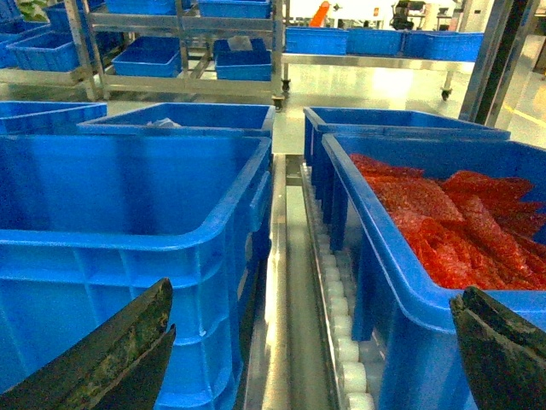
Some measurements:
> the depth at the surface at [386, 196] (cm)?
50.7 cm.
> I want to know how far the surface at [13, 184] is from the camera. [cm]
53.8 cm.
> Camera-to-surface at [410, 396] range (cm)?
21.3 cm.
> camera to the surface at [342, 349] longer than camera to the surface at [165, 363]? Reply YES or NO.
YES.
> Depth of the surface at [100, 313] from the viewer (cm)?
21.2 cm.
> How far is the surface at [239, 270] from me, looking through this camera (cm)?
29.8 cm.
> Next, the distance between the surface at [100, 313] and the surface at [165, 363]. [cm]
14.5 cm.
